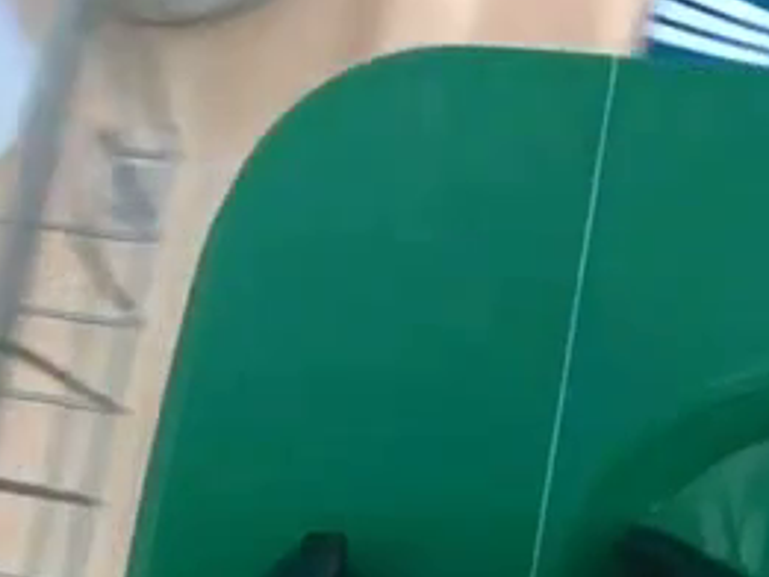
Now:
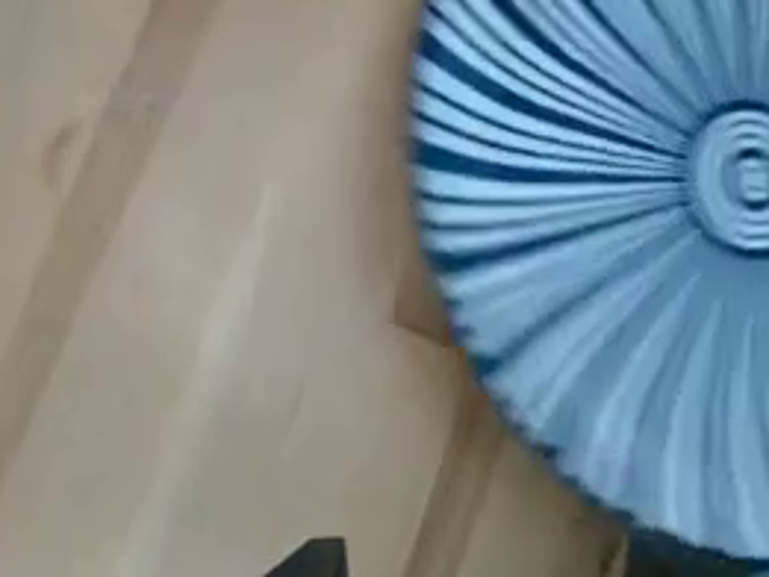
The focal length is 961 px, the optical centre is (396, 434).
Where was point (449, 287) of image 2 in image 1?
moved
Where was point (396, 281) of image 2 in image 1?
hidden
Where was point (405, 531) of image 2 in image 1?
hidden
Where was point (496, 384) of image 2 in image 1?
moved
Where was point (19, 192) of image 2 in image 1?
hidden
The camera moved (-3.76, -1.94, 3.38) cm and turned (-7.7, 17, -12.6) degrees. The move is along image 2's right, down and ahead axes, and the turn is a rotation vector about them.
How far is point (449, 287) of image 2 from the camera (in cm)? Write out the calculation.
Match in image 1: it moved, so can't triangulate
Depth by eye ≈ 26.1 cm
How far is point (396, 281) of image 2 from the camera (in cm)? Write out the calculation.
Match in image 1: hidden, so can't triangulate
Depth by eye ≈ 26.5 cm
